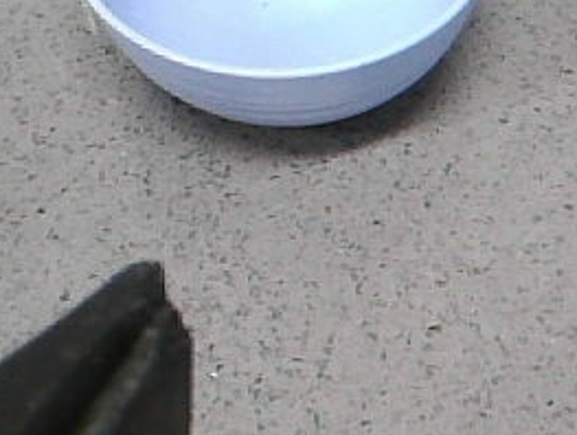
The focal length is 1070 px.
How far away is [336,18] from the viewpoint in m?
0.382

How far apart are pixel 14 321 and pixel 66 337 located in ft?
0.793

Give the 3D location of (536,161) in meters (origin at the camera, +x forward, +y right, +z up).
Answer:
(0.349, 0.081, 0.018)

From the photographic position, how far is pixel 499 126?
35.9 centimetres

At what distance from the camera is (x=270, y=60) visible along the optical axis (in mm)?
371

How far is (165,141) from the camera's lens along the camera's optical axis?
1.202 feet

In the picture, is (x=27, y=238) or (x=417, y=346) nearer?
(x=417, y=346)

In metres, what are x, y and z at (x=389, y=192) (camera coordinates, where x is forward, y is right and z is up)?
(0.347, 0.032, 0.008)

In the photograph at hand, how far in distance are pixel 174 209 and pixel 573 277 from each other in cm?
12.6

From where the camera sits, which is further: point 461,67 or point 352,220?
point 461,67

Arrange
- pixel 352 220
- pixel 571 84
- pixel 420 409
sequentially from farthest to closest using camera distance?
pixel 571 84
pixel 352 220
pixel 420 409

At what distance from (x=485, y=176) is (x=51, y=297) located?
5.41 inches

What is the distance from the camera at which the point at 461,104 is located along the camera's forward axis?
1.200 feet

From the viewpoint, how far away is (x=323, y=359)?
316mm

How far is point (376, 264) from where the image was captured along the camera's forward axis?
0.332m

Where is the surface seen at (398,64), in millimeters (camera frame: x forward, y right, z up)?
(313, 32, 45)

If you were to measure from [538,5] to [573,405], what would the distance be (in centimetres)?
15.9

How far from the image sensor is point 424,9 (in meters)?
0.366

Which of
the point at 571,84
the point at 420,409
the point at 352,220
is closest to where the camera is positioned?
the point at 420,409

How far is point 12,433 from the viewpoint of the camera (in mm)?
84

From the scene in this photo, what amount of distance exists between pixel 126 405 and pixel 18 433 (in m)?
0.014

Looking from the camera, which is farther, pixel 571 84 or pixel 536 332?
pixel 571 84
